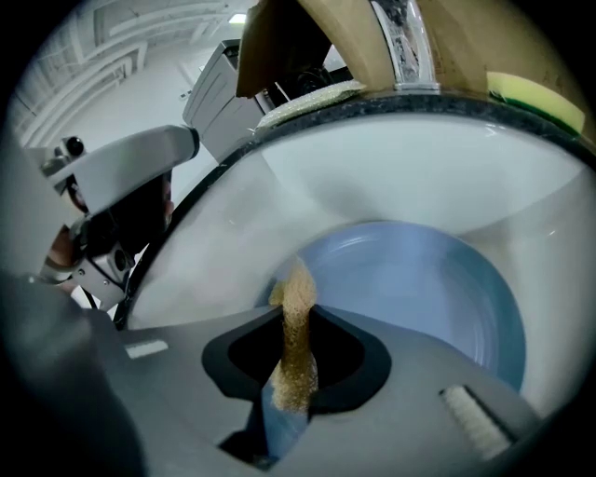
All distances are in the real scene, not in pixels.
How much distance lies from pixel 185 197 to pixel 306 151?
0.158 m

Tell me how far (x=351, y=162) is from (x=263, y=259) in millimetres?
164

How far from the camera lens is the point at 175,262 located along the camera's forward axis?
0.456 feet

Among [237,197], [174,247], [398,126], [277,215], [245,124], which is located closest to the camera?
[398,126]

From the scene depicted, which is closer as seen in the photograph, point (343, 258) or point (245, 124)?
point (343, 258)

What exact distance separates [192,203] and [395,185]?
234mm

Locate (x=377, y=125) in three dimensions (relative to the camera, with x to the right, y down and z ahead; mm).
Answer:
(69, -98, 96)

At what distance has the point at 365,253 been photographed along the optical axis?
164 millimetres

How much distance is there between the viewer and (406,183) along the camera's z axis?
0.118m

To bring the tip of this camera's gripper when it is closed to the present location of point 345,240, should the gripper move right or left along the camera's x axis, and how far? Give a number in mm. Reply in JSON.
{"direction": "right", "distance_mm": 64}

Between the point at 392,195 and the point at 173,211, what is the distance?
0.252 meters

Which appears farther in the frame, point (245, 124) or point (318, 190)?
point (245, 124)

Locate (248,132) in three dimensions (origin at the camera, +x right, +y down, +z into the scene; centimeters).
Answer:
(-19.0, -38.0, 43.4)

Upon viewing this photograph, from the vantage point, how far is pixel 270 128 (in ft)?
0.492

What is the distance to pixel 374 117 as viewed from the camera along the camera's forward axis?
0.303ft

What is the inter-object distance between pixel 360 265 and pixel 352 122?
6.10 inches

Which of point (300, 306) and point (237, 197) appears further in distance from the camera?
point (237, 197)

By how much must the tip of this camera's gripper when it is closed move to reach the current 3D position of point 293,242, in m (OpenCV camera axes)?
(-0.002, -0.043, 0.100)

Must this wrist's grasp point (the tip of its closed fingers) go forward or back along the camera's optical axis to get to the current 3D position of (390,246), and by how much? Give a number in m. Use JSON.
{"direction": "forward", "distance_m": 0.046}

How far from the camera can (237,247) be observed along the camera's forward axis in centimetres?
18.2

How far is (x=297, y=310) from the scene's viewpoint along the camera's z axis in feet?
0.311

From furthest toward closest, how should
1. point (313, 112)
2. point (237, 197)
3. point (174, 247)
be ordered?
1. point (237, 197)
2. point (174, 247)
3. point (313, 112)

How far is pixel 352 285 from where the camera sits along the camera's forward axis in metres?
0.154

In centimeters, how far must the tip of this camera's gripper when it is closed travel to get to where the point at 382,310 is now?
9.9

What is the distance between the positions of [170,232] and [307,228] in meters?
0.185

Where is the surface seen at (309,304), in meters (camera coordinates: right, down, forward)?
(0.007, 0.051, 0.098)

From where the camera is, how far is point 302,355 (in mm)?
91
